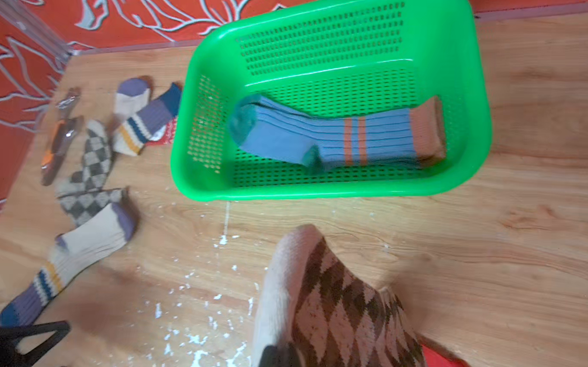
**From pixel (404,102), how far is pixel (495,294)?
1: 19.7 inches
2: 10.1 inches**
2

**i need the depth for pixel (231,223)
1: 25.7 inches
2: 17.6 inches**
2

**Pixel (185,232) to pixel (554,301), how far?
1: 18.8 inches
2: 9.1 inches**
1

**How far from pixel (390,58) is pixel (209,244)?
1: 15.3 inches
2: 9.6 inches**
1

